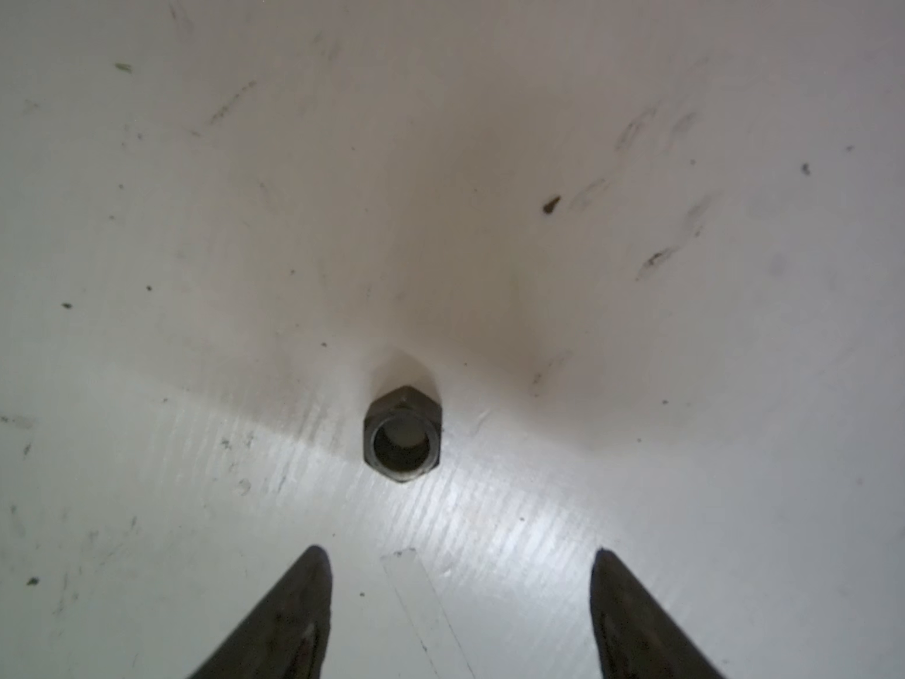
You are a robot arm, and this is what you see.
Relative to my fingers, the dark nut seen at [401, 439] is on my left.
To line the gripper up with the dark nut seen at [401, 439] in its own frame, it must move 1.9 cm up.
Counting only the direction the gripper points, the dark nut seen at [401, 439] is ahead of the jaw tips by 2.5 cm.
